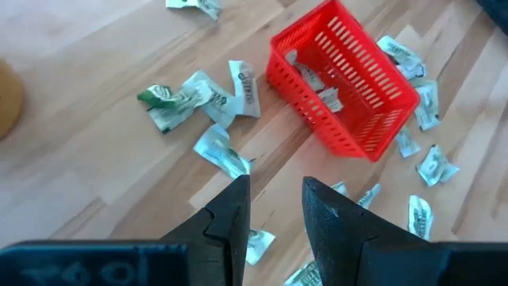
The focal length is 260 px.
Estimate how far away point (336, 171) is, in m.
0.29
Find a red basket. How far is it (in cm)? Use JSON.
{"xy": [339, 52], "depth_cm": 31.0}
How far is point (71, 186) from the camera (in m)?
0.21
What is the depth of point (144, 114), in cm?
24.0
